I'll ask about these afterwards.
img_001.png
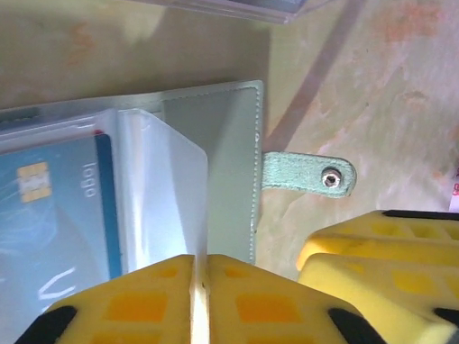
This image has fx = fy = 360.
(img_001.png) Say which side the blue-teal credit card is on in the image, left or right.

left

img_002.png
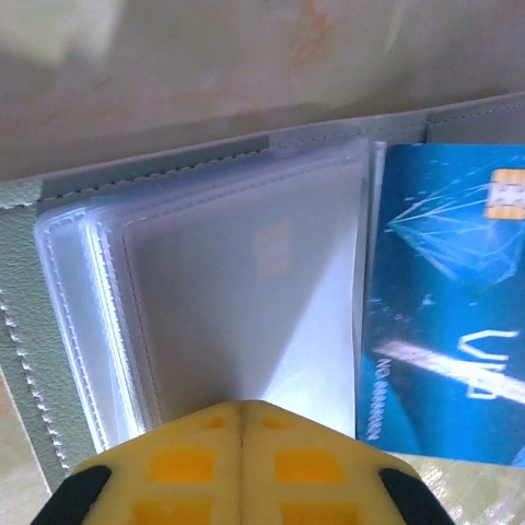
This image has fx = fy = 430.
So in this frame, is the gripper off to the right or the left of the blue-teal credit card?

left

